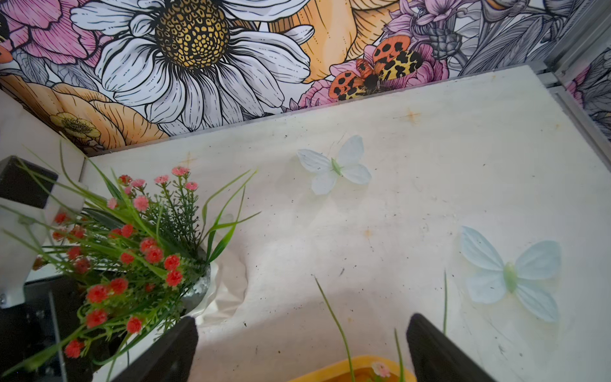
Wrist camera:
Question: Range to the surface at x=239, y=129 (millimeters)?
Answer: roughly 386 millimeters

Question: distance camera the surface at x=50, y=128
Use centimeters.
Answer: roughly 36.8 centimeters

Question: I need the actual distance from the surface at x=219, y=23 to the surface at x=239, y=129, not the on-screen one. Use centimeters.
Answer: roughly 14.2 centimeters

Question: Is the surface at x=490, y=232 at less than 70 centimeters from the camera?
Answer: yes

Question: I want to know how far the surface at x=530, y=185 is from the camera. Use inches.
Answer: roughly 11.5 inches

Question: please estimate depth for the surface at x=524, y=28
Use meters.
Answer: roughly 0.342 meters

